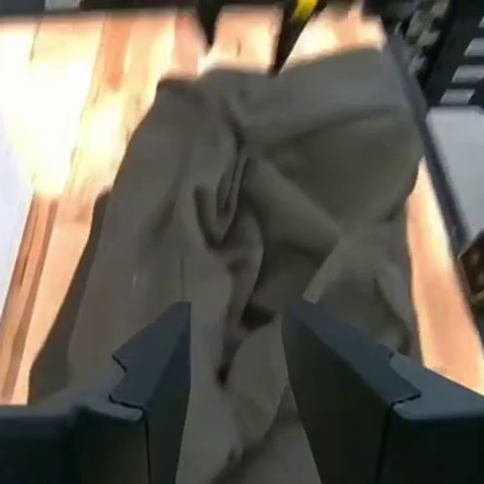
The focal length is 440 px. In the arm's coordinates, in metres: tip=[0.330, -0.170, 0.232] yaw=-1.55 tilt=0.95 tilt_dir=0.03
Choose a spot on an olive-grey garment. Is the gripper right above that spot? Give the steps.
Olive-grey garment: pixel (256, 219)
Spot straight below the gripper: (226, 444)
Gap right in the picture ≈ 0.031 m
Gap up in the picture ≈ 0.176 m
Picture right, in the arm's axes = (cos(yaw), sin(yaw)) = (cos(-1.55), sin(-1.55)) = (0.021, -1.000)
Picture up, in the arm's axes = (-sin(yaw), cos(yaw)) = (1.000, 0.021)
Move = gap right × picture right + gap up × picture up = 0.031 × (0.021, -1.000) + 0.176 × (1.000, 0.021) = (0.177, -0.027) m
Target = tip + move = (0.330, -0.170) + (0.177, -0.027) = (0.507, -0.197) m
Distance to move = √(0.177² + (-0.027)²) = 0.179 m
Lined up (within 0.02 m)? 0.179 ≥ 0.02, so no
